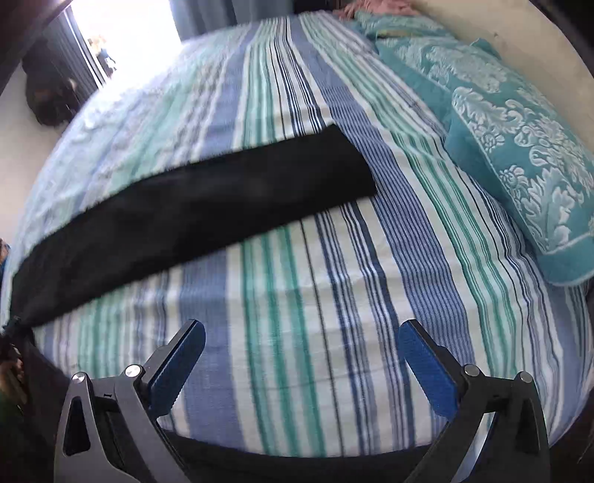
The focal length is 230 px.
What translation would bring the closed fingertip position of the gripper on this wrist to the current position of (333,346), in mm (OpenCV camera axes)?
(25, 37, 46)

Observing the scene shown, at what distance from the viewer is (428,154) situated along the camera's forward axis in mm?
251

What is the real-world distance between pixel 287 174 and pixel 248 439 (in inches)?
10.44

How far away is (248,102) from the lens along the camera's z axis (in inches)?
13.67

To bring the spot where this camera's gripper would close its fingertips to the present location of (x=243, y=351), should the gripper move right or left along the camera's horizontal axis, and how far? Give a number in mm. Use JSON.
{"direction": "left", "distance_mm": 50}

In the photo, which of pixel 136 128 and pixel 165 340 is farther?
pixel 136 128

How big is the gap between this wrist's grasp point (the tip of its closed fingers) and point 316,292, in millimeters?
69

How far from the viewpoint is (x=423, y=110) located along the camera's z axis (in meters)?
0.285

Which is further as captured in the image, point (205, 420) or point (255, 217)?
point (255, 217)

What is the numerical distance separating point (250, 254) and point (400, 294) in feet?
0.475

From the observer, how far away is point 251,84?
1.246 ft

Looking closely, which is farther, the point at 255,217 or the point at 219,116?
the point at 219,116

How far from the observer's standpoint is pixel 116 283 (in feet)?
0.693

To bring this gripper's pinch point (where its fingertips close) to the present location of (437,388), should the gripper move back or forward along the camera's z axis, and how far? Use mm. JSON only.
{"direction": "back", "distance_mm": 64}

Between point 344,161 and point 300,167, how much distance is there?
50mm

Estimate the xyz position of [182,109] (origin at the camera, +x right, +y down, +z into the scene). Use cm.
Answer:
(-25.7, -31.7, 37.1)

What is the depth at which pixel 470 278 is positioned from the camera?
0.603ft

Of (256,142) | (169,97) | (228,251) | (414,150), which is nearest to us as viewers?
(228,251)

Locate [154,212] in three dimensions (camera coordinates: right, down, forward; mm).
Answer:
(-181, -53, 238)

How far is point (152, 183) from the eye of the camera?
0.259 meters

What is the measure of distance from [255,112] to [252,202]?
215 millimetres

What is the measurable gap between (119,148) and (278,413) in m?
0.555

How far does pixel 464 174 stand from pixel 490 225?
0.251 ft

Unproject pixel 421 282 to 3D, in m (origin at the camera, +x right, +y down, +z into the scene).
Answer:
(0.110, 0.025, 0.189)

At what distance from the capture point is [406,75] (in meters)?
0.322

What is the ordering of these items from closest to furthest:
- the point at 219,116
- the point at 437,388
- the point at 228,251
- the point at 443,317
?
the point at 437,388, the point at 443,317, the point at 228,251, the point at 219,116

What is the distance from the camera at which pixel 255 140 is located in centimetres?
29.5
